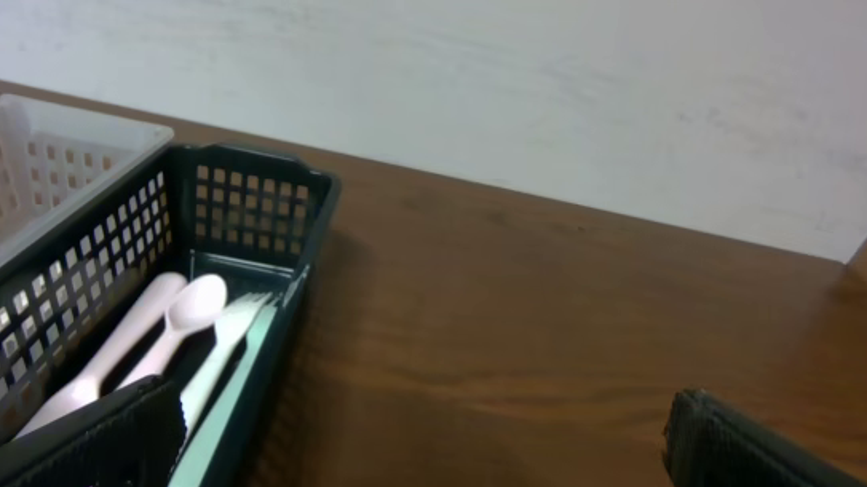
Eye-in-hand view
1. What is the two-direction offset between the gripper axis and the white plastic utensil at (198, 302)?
Left 13.9 centimeters; down 10.0 centimeters.
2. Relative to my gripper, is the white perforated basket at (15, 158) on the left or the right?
Left.
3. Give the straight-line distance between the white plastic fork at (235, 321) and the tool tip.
Approx. 24.6 centimeters.
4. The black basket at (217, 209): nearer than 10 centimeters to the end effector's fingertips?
Nope.
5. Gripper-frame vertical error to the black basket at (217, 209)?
Down 6.8 centimeters.
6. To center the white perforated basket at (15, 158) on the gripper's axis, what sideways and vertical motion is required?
Left 28.4 centimeters; down 2.9 centimeters.
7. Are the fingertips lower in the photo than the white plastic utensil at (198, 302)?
Yep.
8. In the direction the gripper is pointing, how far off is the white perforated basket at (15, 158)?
Approx. 27.2 centimeters.
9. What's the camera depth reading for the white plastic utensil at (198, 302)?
Approx. 32.0 centimeters.
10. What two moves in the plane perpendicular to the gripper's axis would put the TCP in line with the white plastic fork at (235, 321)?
Left 11.3 centimeters; down 10.7 centimeters.
